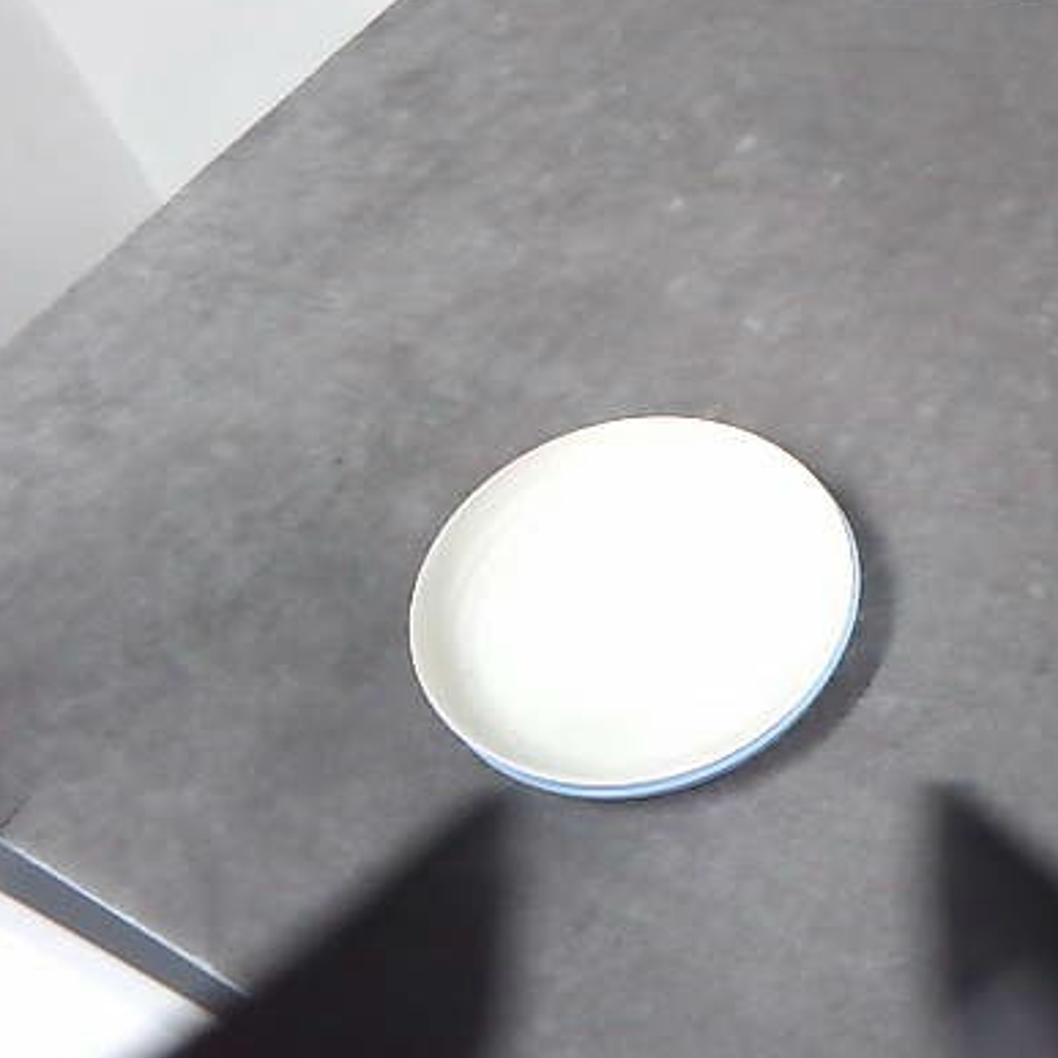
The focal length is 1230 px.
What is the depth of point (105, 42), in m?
1.398
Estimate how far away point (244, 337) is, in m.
0.797
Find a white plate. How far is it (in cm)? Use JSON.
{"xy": [632, 608], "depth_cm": 57.2}
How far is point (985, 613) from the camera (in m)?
0.537
